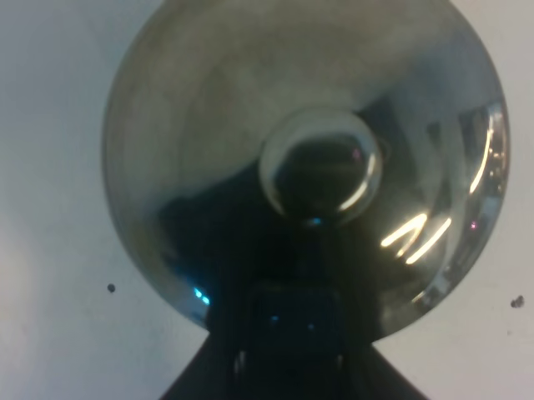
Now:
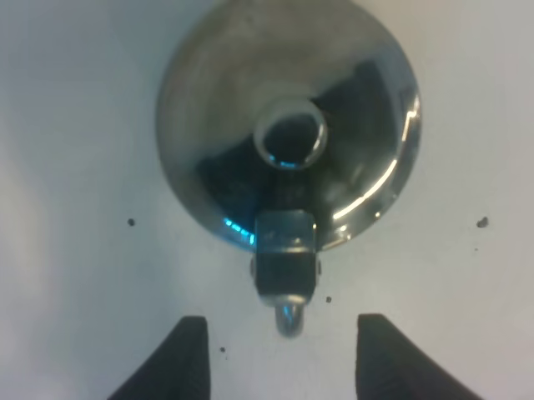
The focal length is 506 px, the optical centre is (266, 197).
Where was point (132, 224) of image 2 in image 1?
[110, 287]
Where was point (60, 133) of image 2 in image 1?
[32, 183]
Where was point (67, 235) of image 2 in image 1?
[35, 297]
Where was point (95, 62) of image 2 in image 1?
[75, 105]
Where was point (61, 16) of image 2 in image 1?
[39, 51]
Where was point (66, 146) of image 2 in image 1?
[38, 197]
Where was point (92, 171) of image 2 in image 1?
[67, 226]
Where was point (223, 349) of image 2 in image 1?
out of view
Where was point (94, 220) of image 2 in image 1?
[67, 281]
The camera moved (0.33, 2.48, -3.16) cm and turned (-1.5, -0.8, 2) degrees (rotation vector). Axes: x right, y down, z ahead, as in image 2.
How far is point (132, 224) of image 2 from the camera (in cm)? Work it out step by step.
Match in image 1: (110, 287)
Lens distortion: small
Corrected for the turn = (110, 287) rotated by (1.5, 0.8, -2) degrees = (121, 278)
Disparity in y = 278 - 224 = 54 px
Pixels from centre = 278 - 197 = 81 px
Depth = (focal length * move down - pixels from centre * move ahead) / disparity = (506 * 2.48 - 81 * (-3.16)) / 54 = (1254.88 - (-255.96)) / 54 = 1510.84 / 54 = 28.0 cm
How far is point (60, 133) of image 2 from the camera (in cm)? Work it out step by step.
Match in image 1: (32, 183)
Lens distortion: small
Corrected for the turn = (32, 183) rotated by (1.5, 0.8, -2) degrees = (40, 178)
Disparity in y = 178 - 133 = 45 px
Pixels from centre = 178 - 197 = -19 px
Depth = (focal length * move down - pixels from centre * move ahead) / disparity = (506 * 2.48 - (-19) * (-3.16)) / 45 = (1254.88 - 60.04) / 45 = 1194.84 / 45 = 26.6 cm
